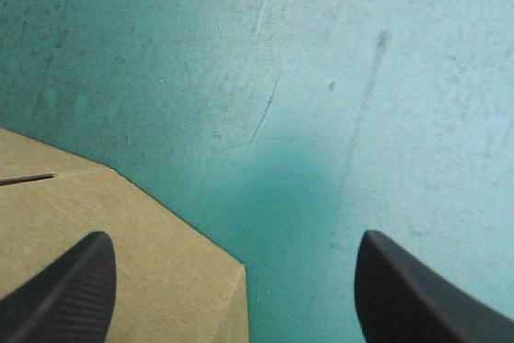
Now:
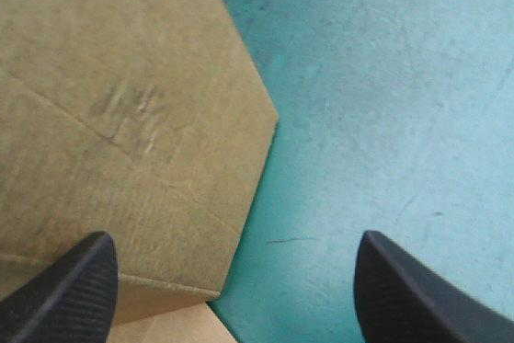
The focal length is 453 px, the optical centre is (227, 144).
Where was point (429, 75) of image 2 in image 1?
[210, 110]
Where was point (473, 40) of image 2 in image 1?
[242, 75]
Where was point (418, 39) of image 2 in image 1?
[199, 75]
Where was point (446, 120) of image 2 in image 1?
[224, 150]
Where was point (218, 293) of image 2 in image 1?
hidden
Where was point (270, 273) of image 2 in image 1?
hidden
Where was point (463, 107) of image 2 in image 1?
[237, 138]
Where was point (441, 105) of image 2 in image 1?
[220, 137]
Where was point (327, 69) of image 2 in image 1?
[126, 108]
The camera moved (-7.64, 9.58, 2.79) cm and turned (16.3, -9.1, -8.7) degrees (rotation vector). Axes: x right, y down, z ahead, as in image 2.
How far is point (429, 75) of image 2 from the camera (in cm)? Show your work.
Match in image 1: (210, 110)
Lens distortion: small
Corrected for the turn = (210, 110) rotated by (-16.3, 9.1, 8.7) degrees = (278, 244)
Parallax in y = 244 − 75 = 169 px
Pixels from centre = 244 − 144 = 100 px
Depth = (focal length × move down − pixels from centre × move ahead) / parallax = (453 × 9.58 − 100 × 2.79) / 169 = (4339.74 − 279) / 169 = 4060.74 / 169 = 24.0 cm
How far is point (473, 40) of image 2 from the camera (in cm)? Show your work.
Match in image 1: (242, 75)
Lens distortion: small
Corrected for the turn = (242, 75) rotated by (-16.3, 9.1, 8.7) degrees = (316, 213)
Parallax in y = 213 − 40 = 173 px
Pixels from centre = 213 − 144 = 69 px
Depth = (focal length × move down − pixels from centre × move ahead) / parallax = (453 × 9.58 − 69 × 2.79) / 173 = (4339.74 − 192.51) / 173 = 4147.23 / 173 = 24.0 cm
